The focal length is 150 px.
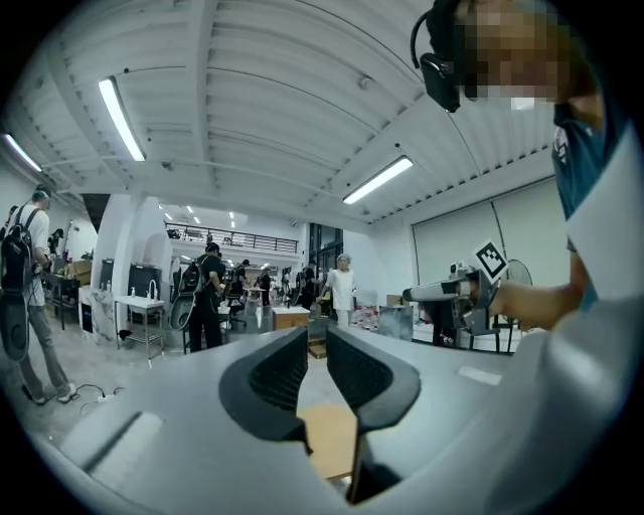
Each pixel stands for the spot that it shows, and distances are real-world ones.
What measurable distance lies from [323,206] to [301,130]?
1.892 meters

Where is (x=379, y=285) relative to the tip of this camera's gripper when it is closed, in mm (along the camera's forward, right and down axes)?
(3684, 1569, 720)

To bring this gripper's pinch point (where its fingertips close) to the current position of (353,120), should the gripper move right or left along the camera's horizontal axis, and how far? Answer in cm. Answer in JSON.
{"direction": "right", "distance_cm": 36.2}

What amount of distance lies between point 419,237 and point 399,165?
2259 mm

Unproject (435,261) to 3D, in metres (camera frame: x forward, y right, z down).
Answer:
(2.815, 2.486, 0.114)

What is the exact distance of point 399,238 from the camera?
340.5 centimetres

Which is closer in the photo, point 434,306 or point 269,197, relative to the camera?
point 434,306

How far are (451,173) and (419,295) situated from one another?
300.8 cm

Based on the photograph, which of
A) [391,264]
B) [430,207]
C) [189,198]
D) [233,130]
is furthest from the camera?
[391,264]

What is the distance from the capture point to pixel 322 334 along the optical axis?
295.6 cm

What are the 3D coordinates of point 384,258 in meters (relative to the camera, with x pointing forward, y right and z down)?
(3.748, 1.684, 0.058)

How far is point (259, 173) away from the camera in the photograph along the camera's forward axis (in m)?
1.921

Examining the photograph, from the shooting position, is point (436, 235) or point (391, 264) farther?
point (391, 264)

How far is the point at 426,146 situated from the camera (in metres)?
1.502

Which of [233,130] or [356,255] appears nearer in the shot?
[233,130]

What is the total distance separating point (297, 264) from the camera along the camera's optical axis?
5.863m

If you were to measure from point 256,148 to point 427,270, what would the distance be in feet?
12.697

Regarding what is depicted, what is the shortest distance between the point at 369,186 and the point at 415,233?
82.21 inches

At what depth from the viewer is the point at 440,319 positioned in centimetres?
22.5

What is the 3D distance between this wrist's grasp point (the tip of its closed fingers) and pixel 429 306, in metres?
0.233

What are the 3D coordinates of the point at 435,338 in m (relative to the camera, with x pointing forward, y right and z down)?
(1.989, 1.924, 1.383)

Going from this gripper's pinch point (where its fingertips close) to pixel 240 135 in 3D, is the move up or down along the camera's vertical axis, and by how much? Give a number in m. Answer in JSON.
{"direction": "up", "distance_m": 1.520}

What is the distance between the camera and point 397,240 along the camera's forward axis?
345.1 centimetres

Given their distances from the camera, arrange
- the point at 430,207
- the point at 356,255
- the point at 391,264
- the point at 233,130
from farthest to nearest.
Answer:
1. the point at 356,255
2. the point at 391,264
3. the point at 430,207
4. the point at 233,130

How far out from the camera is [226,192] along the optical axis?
249.3 cm

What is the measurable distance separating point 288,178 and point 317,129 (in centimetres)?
102.8

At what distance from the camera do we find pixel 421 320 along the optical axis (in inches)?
109.12
